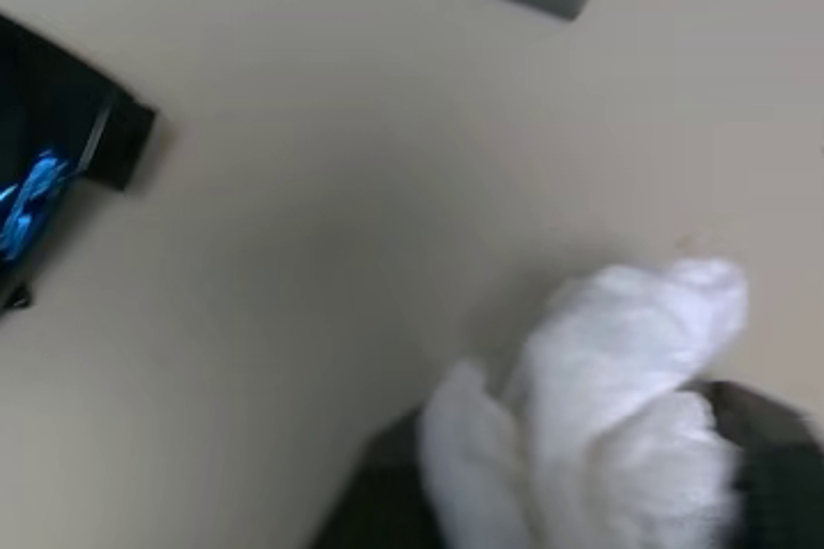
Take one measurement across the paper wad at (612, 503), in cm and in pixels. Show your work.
True span ≈ 3.2 cm
Edges: (429, 502), (737, 504)
Apparent span = √((737 − 429)² + (504 − 502)²) = 308 px
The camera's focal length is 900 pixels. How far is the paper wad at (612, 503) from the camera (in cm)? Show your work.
Distance = focal length × true span / apparent span = 900 × 3.2 / 308 = 9.4 cm
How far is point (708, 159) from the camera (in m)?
0.142
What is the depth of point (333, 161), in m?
0.141
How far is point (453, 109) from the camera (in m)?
0.146
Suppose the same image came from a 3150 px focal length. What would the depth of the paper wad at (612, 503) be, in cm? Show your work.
Distance = focal length × true span / apparent span = 3150 × 3.2 / 308 = 32.7 cm
